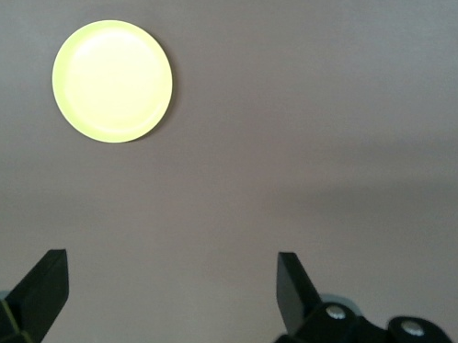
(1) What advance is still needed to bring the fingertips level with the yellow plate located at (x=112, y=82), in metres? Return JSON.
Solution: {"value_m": 0.405}
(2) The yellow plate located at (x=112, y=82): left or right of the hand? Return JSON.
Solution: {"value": "left"}
